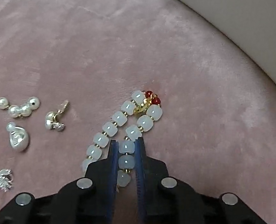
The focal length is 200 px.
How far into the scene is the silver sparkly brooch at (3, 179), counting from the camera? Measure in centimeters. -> 13.1 centimeters
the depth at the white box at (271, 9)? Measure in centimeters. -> 8.7 centimeters
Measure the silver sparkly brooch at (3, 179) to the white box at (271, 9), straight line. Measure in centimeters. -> 23.2 centimeters
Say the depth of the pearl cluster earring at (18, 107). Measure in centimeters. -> 15.6 centimeters
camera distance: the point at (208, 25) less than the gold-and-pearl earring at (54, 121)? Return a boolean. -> false
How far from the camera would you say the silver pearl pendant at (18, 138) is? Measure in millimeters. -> 144 millimeters
